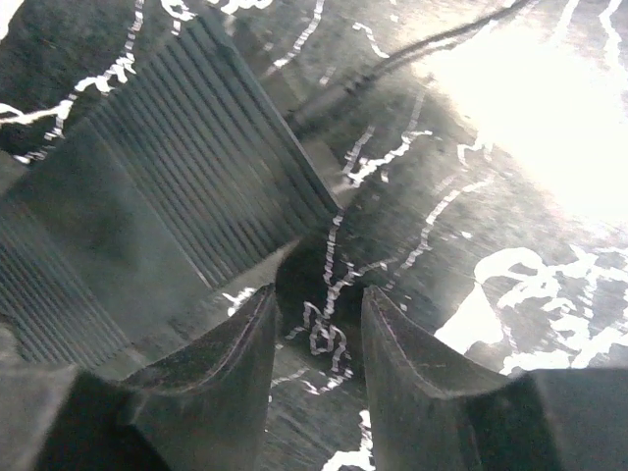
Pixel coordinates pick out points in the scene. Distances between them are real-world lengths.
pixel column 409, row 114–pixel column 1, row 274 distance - 150 millimetres.
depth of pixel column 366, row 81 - 133 millimetres.
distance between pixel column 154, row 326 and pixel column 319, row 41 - 107 millimetres.
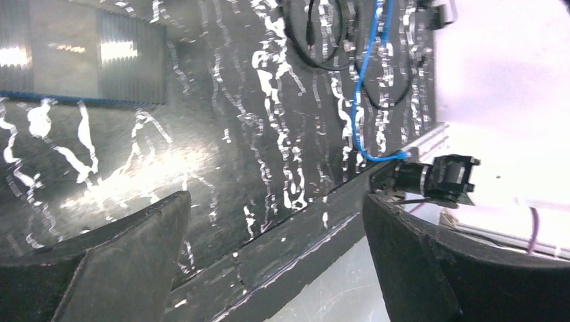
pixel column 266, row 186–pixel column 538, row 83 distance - 639 millimetres.
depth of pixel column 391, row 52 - 541 millimetres.
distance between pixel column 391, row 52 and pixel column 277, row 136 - 324 millimetres.
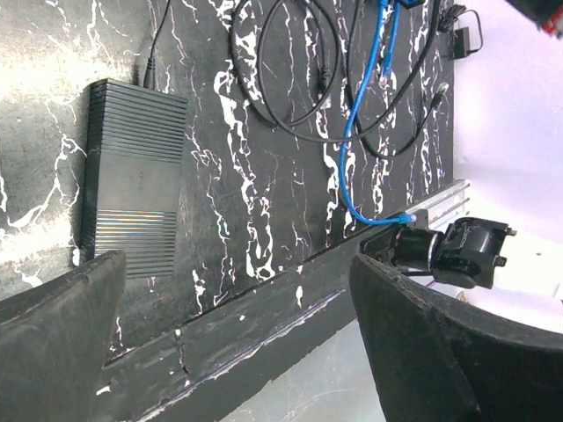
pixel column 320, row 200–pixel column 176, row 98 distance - 238 millimetres.
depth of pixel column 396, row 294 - 109 millimetres.
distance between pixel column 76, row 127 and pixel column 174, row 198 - 86 millimetres.
